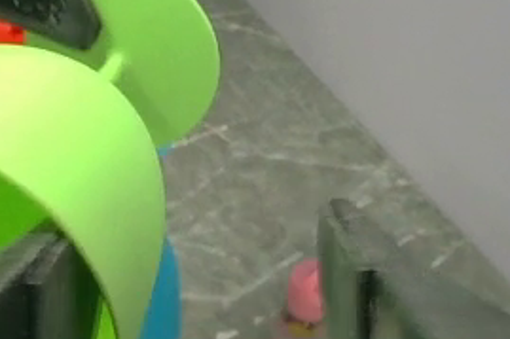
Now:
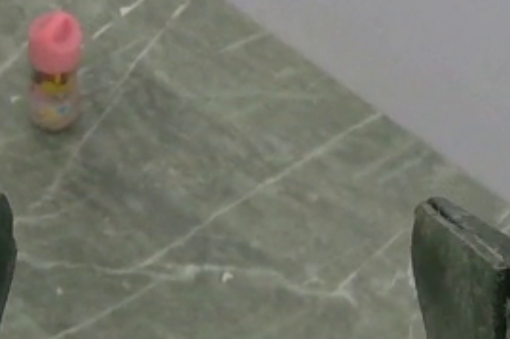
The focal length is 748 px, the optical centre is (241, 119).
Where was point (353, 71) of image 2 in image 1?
out of view
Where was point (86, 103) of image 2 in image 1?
out of view
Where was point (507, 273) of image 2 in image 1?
on the gripper
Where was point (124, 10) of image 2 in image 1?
hidden
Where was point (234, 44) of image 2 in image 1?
hidden
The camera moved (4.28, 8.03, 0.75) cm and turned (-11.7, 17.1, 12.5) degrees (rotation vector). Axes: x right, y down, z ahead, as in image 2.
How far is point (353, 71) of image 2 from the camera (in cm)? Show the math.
Match in image 1: out of view, so can't triangulate
Depth ≈ 77.4 cm
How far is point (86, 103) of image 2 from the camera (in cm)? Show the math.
Match in image 1: out of view, so can't triangulate
Depth ≈ 71.3 cm
